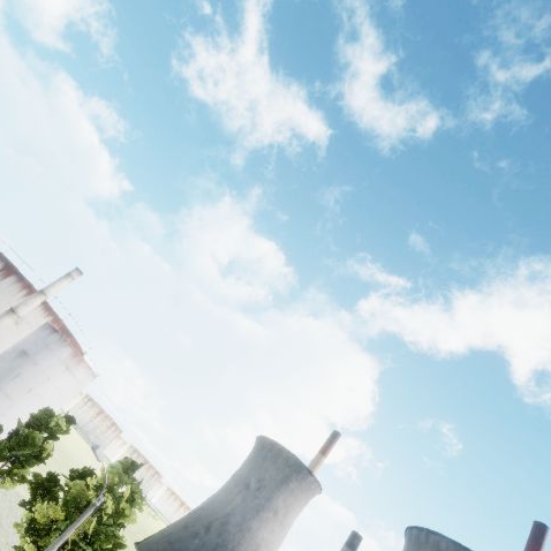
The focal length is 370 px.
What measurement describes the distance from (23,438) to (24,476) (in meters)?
2.84

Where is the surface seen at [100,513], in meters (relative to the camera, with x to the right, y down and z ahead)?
(-10.33, 14.08, 19.38)

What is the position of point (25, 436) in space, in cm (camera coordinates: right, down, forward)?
(-1999, 1295, 2643)

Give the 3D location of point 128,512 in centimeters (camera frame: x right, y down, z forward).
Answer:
(-872, 1403, 1955)

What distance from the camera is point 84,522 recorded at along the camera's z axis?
1778 centimetres

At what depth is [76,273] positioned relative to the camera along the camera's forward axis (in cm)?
5722

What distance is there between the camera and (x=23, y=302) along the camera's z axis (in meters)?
51.9

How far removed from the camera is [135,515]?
19.4 metres

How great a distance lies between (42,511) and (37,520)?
44 cm

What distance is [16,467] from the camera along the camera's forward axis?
83.7ft

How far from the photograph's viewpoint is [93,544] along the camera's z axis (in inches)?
690

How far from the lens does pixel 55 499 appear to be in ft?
75.2

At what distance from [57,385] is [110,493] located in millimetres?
43845

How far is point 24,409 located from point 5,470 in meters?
31.2

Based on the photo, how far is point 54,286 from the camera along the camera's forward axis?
54861 millimetres

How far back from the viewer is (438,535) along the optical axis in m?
73.7
